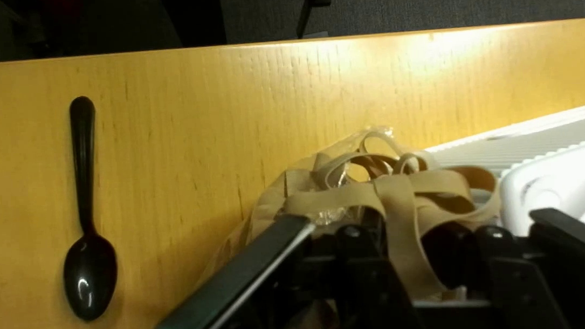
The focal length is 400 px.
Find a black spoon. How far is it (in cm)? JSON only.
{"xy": [85, 208], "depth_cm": 28.8}
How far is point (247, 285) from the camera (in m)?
0.098
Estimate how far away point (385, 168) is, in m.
0.212
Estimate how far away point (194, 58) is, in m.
0.314
